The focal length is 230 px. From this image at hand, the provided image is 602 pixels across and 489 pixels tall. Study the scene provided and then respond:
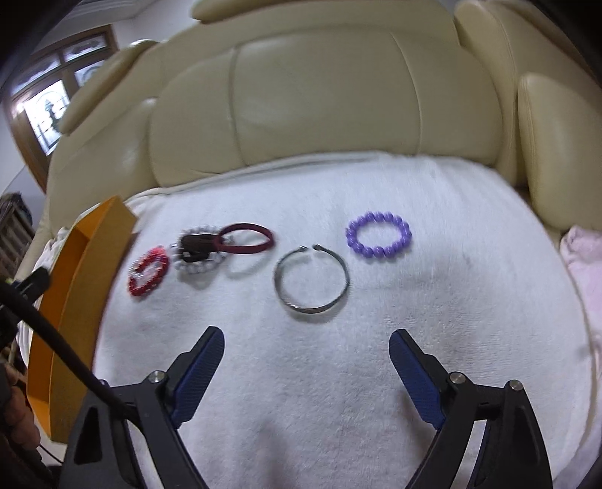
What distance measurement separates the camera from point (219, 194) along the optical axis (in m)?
0.30

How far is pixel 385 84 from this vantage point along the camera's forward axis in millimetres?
243

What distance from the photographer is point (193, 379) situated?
74 millimetres

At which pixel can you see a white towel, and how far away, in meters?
(338, 376), 0.139 meters

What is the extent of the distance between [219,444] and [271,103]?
39.2 cm

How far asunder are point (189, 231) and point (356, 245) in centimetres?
17.4

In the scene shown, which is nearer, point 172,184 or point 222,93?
point 222,93

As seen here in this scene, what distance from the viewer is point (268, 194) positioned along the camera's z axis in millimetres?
275

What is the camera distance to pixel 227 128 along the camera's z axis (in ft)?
0.97

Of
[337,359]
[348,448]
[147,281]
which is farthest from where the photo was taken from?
[147,281]

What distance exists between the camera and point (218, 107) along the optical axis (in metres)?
0.29

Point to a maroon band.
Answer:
(247,237)

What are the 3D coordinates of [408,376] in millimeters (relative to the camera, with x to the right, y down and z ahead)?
(46, 49, 86)

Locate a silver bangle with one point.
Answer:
(312, 279)

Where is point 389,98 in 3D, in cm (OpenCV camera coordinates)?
(12.1, -23.8, 25.1)

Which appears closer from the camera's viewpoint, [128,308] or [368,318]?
[368,318]

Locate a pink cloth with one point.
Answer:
(582, 263)

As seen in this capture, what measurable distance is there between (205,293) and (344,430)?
16.1cm

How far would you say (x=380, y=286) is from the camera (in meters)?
0.17

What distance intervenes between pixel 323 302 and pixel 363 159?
0.22m

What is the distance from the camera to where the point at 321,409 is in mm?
127

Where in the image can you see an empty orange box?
[75,293]
